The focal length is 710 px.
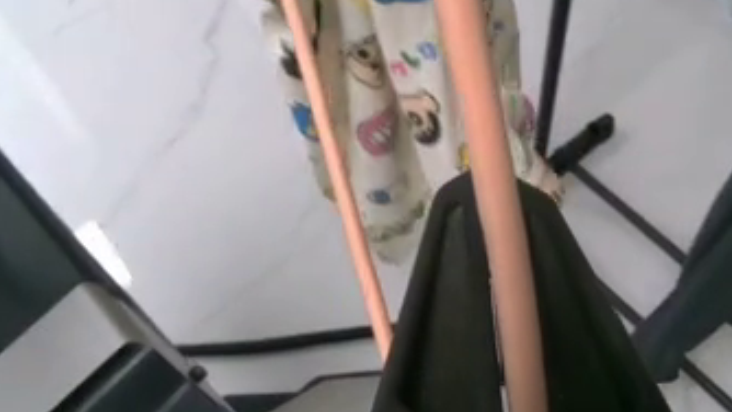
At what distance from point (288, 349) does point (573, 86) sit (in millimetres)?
757

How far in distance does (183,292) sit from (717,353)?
899 millimetres

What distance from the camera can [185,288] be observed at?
125.0cm

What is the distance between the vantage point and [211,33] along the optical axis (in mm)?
1558

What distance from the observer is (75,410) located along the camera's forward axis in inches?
15.49

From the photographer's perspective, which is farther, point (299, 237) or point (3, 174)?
point (299, 237)

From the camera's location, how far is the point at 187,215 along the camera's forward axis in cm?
132.5

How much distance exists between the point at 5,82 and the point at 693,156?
4.570ft

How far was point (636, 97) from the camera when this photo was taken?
1368 mm

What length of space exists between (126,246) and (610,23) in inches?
42.14

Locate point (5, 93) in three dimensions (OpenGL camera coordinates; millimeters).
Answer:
(-735, 231, -1511)

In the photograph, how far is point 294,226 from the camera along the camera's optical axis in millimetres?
1294

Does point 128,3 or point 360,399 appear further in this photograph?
point 128,3

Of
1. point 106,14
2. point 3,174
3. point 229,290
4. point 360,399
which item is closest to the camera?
point 3,174

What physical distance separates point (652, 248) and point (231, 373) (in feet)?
2.436

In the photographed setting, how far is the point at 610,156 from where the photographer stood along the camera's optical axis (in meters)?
1.303

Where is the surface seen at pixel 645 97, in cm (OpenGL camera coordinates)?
(55.8, 21.7, -136.6)

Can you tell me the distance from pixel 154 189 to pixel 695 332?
0.996 m

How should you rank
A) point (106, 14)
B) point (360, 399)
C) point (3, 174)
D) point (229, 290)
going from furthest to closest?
point (106, 14) → point (229, 290) → point (360, 399) → point (3, 174)

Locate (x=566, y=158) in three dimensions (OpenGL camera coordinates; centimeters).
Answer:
(37.1, 8.7, -127.7)

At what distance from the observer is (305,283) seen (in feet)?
4.048

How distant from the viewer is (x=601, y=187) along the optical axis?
125.7 cm

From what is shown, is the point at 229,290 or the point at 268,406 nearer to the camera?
the point at 268,406
